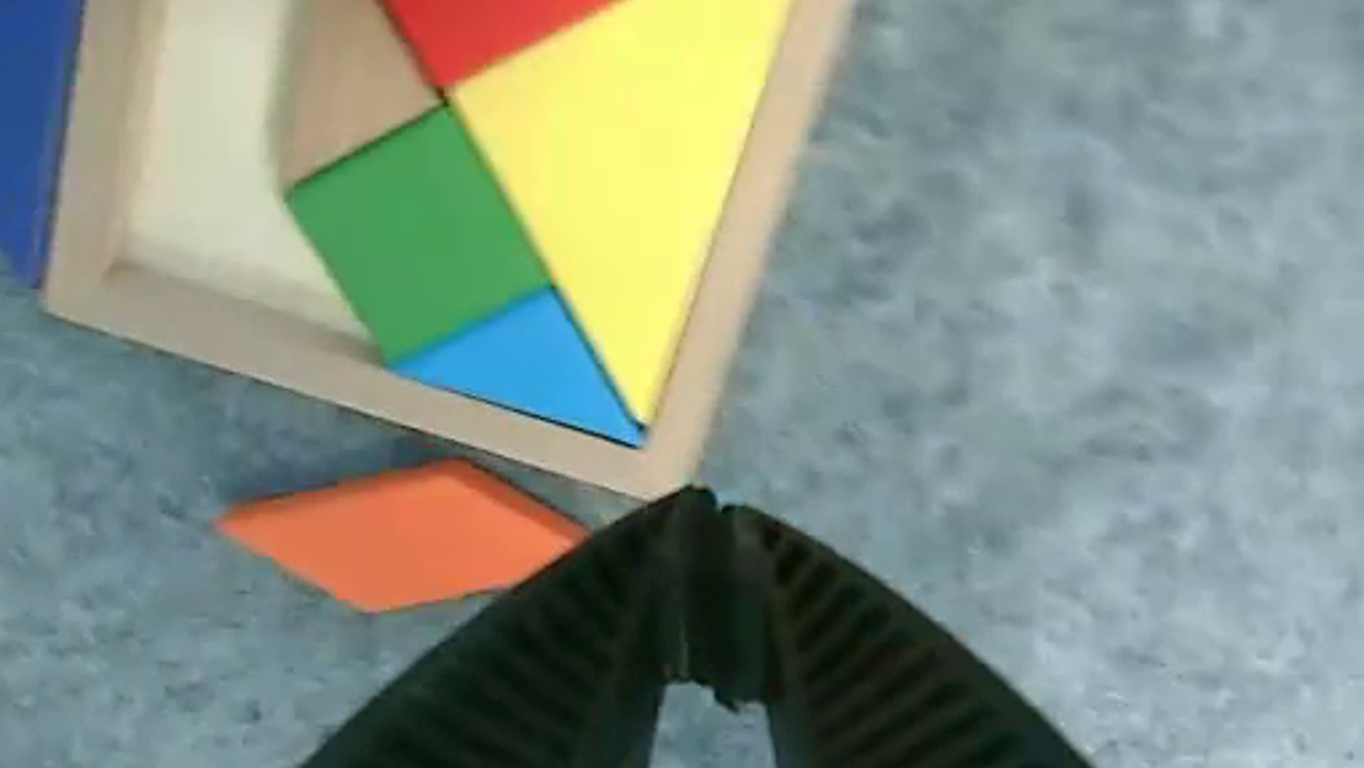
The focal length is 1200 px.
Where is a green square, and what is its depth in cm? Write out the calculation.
Position in the image: (418, 234)
Edge pixels: (367, 148), (466, 325)
Span in the image = √((466 − 367)² + (325 − 148)²) = 203 px
Real span ≈ 3.5 cm
Distance from the camera = focal length × real span / span in the image = 1200 × 3.5 / 203 = 20.7 cm
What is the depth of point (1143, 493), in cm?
23.0
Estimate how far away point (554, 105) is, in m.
0.201
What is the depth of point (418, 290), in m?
0.213
